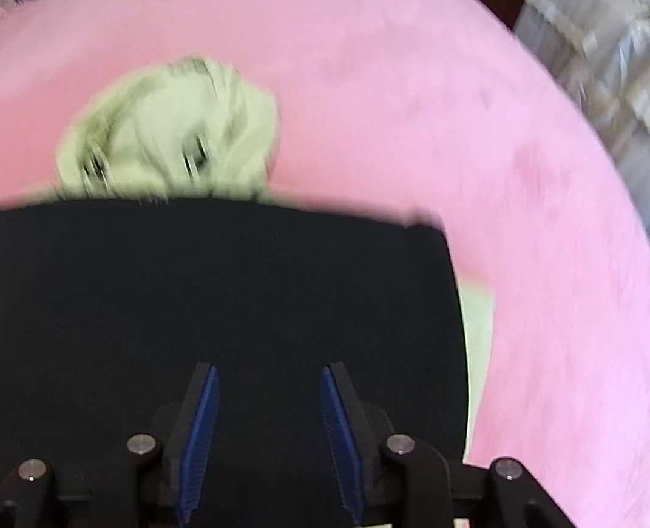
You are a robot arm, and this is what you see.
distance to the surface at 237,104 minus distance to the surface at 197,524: 18.9 cm
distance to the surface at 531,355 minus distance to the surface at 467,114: -17.3 cm
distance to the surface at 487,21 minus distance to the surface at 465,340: 43.9 cm
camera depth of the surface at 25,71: 50.2 cm
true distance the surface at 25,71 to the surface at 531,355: 94.7 cm
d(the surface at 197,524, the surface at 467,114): 54.0 cm
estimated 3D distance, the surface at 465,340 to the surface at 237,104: 33.1 cm
